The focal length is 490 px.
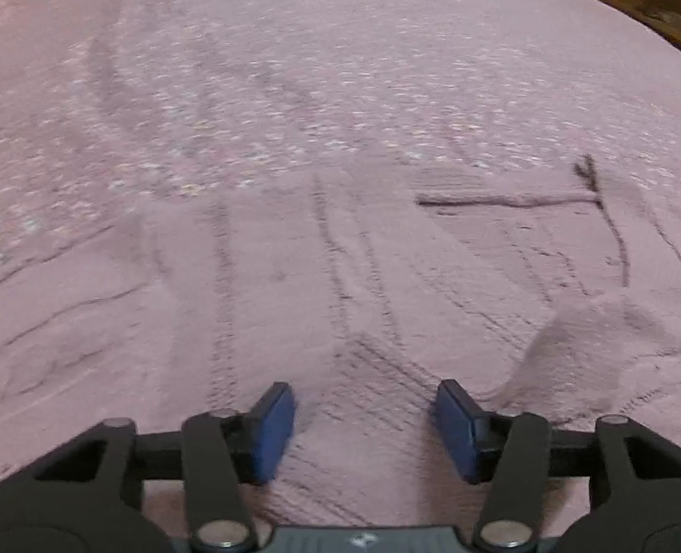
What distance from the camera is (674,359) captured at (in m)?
0.190

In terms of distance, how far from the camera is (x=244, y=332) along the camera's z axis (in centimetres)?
17.5

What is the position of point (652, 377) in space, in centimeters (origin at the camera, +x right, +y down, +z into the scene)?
(13.5, 4.3, 17.8)

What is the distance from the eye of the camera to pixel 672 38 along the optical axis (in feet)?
5.999

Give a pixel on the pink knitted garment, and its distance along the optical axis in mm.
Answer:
[332, 292], 196 mm

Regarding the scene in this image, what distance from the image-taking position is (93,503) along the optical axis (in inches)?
2.47

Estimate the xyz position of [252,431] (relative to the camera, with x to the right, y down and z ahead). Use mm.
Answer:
(-20, 34, 104)

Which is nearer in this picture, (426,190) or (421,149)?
(426,190)

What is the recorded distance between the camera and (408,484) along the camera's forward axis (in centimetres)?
13.8

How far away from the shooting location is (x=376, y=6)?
1.761 ft

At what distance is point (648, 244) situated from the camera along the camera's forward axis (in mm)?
260

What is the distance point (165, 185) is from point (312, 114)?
0.118 m

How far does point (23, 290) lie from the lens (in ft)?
0.580

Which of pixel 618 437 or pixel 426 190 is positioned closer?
pixel 618 437

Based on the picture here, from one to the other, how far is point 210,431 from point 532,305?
160mm

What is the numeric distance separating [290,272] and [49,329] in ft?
0.328

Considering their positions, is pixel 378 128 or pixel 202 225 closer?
pixel 202 225

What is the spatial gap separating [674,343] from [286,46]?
0.373 metres
